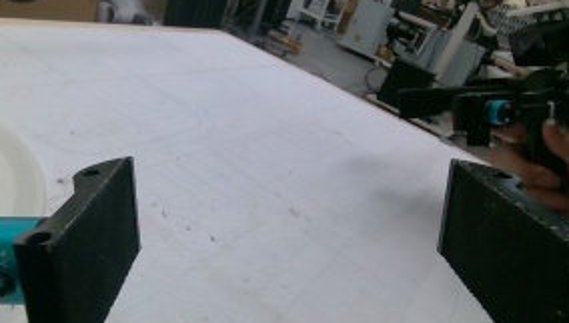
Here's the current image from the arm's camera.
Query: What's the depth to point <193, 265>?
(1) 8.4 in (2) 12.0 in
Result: (1)
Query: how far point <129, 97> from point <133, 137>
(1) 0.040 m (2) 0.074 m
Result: (2)
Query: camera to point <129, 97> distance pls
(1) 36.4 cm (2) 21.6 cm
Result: (1)
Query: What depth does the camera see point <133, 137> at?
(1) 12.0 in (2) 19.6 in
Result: (1)
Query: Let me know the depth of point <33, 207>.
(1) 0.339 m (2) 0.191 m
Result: (2)
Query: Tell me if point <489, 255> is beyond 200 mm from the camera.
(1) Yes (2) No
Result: (2)
